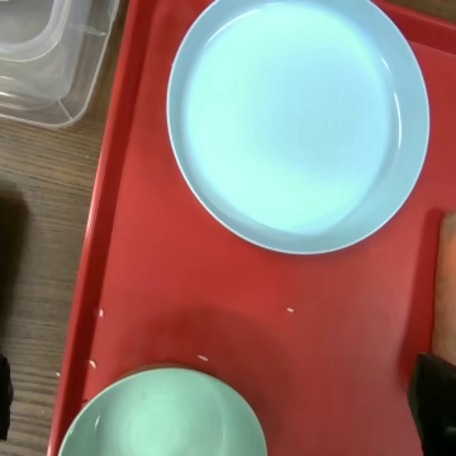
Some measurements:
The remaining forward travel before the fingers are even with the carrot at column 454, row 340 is 15.3cm.
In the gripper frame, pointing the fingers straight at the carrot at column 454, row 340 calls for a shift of 16.9cm right and 12.4cm down.
